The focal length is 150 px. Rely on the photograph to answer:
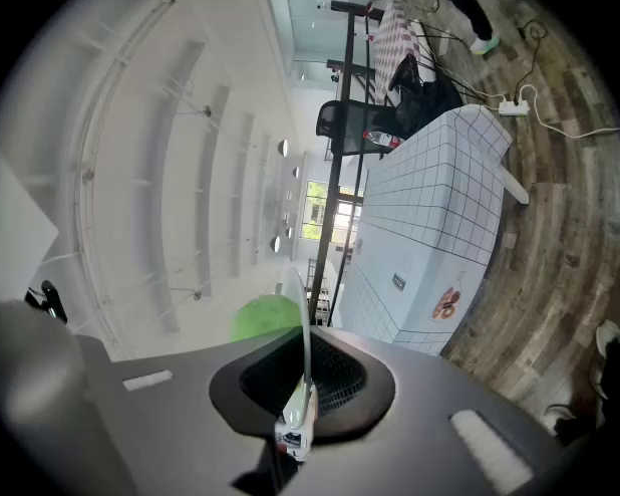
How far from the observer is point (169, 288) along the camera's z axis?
86.75 inches

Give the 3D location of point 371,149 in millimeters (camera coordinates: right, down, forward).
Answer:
(436, -699, 928)

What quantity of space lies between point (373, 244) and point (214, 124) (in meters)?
4.03

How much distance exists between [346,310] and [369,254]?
49.0 centimetres

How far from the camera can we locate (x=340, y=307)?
4.083ft

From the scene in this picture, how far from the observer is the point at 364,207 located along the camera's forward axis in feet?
3.48

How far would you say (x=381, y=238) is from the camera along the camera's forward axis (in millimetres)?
748

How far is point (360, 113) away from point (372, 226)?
85.4 cm

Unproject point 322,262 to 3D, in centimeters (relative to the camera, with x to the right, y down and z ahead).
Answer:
(11.1, 12.9, 133.1)

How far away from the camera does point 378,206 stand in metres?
0.83

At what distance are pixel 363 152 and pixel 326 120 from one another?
1.154 ft

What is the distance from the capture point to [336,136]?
0.94 metres

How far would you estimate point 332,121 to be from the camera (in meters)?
0.91

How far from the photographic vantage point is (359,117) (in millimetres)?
892

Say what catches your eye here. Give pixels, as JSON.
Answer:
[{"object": "vegetable", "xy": [263, 317]}, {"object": "plate", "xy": [305, 311]}, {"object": "table", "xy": [427, 231]}]
